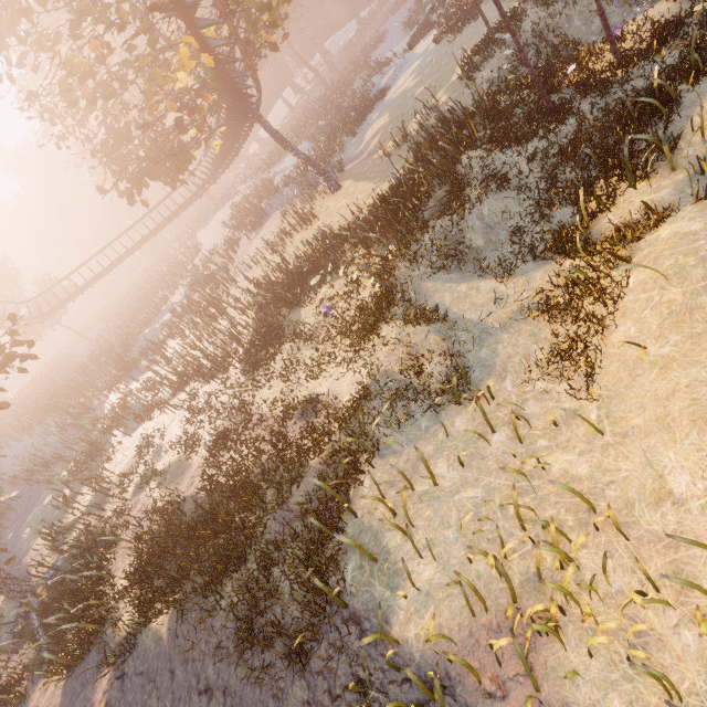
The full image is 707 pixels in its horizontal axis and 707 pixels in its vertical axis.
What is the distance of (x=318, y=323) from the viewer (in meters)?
14.4

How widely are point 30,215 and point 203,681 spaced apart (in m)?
105

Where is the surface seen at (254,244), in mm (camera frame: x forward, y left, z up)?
(26531, 7420, 8167)

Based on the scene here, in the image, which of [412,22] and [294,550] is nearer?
[294,550]

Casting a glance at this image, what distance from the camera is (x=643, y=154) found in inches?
355

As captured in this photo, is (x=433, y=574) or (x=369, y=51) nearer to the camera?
(x=433, y=574)

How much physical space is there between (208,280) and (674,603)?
28345 mm

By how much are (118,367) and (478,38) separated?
30260 millimetres

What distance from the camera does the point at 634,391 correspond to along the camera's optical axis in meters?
6.18

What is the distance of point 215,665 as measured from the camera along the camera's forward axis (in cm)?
732

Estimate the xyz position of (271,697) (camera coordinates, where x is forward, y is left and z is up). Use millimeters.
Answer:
(6230, 1451, -6065)

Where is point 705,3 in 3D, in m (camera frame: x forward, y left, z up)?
(9.27, -9.23, 9.17)

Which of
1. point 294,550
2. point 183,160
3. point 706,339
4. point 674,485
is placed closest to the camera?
point 674,485

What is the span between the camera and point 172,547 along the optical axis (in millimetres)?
10148

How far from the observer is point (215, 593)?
8477mm

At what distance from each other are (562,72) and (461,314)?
11295 millimetres

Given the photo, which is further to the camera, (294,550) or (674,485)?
(294,550)

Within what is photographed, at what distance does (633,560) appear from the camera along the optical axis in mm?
5039

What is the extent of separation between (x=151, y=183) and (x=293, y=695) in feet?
274

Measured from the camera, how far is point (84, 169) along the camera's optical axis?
2813 inches

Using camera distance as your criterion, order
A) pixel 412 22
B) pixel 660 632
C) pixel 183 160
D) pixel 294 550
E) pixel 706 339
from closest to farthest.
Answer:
1. pixel 660 632
2. pixel 706 339
3. pixel 294 550
4. pixel 183 160
5. pixel 412 22

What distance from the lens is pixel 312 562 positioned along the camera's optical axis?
24.3ft

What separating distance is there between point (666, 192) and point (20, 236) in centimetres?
10410
